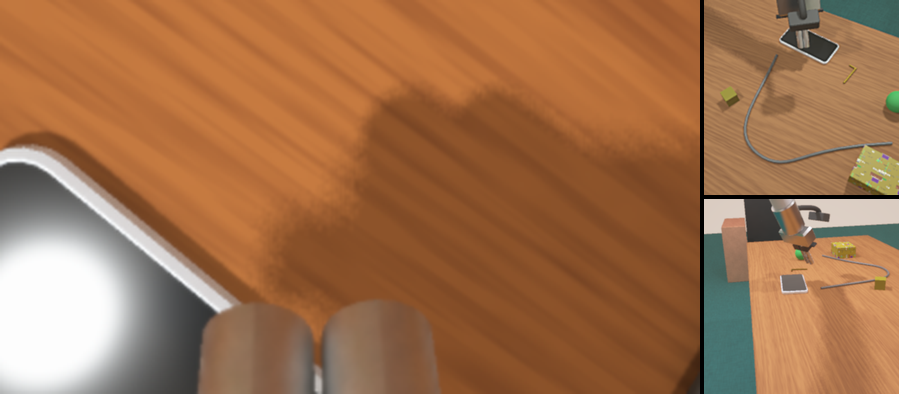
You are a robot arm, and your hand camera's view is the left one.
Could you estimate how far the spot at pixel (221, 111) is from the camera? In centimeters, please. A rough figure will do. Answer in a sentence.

Its depth is about 17 centimetres.

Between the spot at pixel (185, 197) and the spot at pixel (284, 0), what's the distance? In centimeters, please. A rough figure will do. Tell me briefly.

roughly 4 centimetres

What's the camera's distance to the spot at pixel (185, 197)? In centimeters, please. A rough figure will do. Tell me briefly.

Around 17 centimetres.

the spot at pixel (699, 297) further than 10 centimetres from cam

Yep.

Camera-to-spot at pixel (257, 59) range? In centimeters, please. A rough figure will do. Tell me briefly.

Roughly 17 centimetres from the viewpoint.

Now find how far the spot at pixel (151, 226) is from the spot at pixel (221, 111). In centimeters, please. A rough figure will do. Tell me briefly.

Best guess: 2 centimetres.

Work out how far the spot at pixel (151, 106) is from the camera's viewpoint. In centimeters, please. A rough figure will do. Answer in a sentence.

It's roughly 17 centimetres from the lens.

